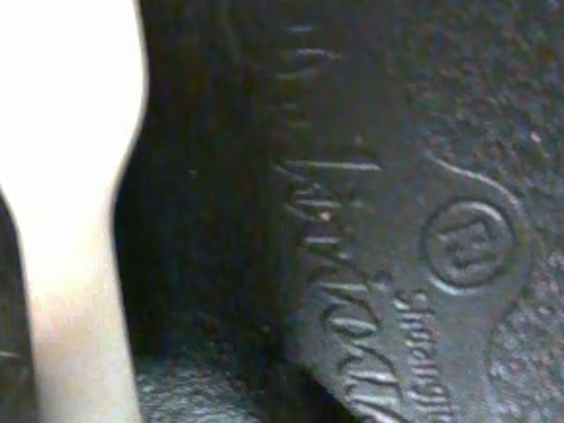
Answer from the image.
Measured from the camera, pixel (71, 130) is 3.3in away.
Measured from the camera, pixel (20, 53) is 3.2in away.
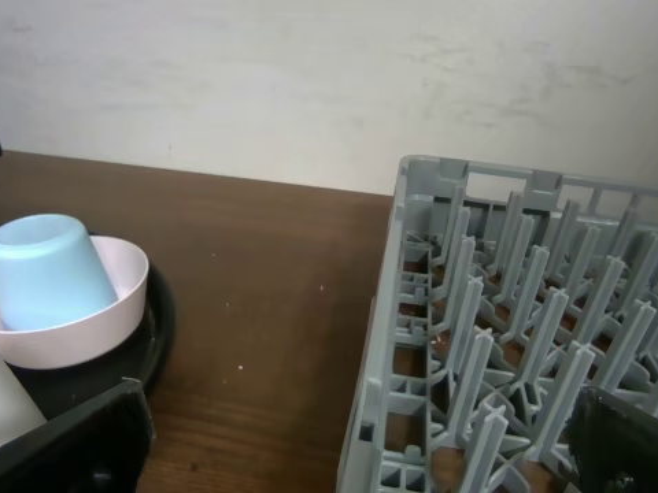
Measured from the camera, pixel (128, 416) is 3.5in away.
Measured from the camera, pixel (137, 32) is 22.6in away.
